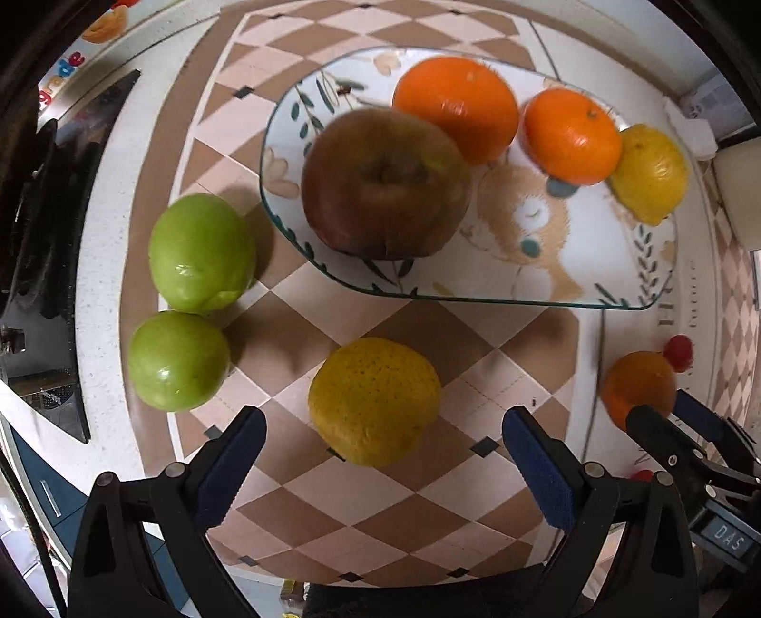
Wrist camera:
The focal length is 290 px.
Q: Does dragging the patterned oval plate at (535, 241) rightward take it away from the middle of the image?
A: Yes
Q: Suppose the gripper picks items starting from the bottom of the frame and working up. Which of the brown fruit at (384, 181) or the yellow fruit at (376, 393) does it pick second?
A: The brown fruit
